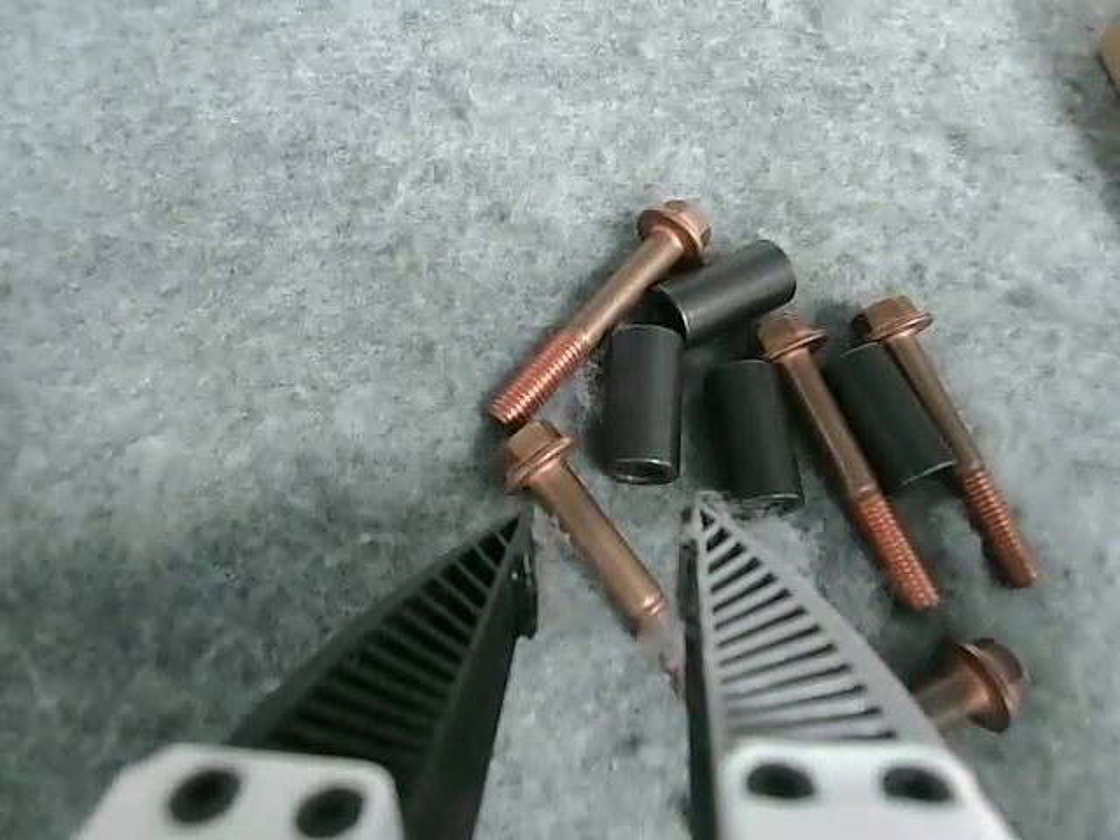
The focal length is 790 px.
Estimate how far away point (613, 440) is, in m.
0.171
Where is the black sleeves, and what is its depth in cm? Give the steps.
Location: (643, 403)
Endpoints: (636, 484), (641, 324)
Size in the image = √((641 - 636)² + (484 - 324)²) = 160 px
Actual size ≈ 3.6 cm
Depth = focal length × actual size / size in the image = 790 × 3.6 / 160 = 17.8 cm
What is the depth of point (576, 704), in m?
0.157
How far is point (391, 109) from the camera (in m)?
0.212
